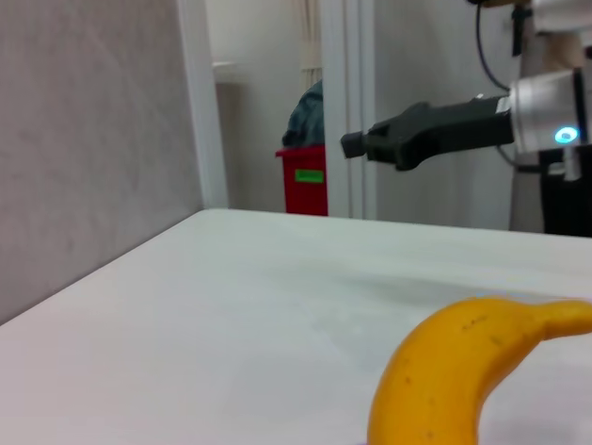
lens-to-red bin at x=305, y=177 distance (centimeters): 171
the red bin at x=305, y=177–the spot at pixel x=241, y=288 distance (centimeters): 110
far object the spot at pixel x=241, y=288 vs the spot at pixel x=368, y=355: spot at pixel x=241, y=288
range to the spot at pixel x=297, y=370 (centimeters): 47
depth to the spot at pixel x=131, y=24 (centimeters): 76
